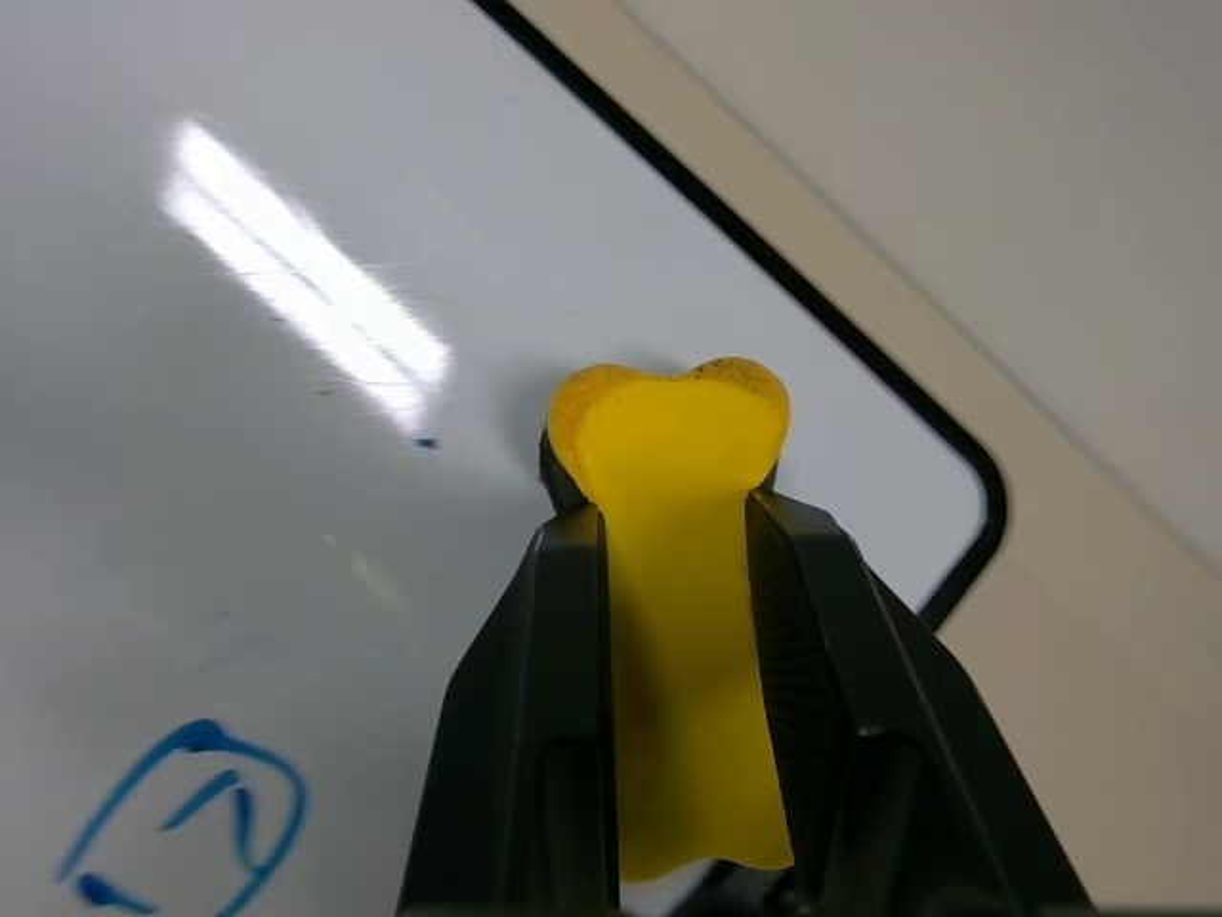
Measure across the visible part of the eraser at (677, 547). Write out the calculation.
Actual size ≈ 6.3 cm
Edges: (667, 376), (697, 859)
Size in the image = √((697 - 667)² + (859 - 376)²) = 484 px
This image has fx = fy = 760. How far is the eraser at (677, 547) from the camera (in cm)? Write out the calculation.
Depth = focal length × actual size / size in the image = 760 × 6.3 / 484 = 9.9 cm
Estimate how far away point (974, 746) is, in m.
0.062
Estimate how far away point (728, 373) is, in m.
0.108
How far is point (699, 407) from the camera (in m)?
0.106
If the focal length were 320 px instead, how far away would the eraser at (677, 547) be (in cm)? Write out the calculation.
Depth = focal length × actual size / size in the image = 320 × 6.3 / 484 = 4.2 cm
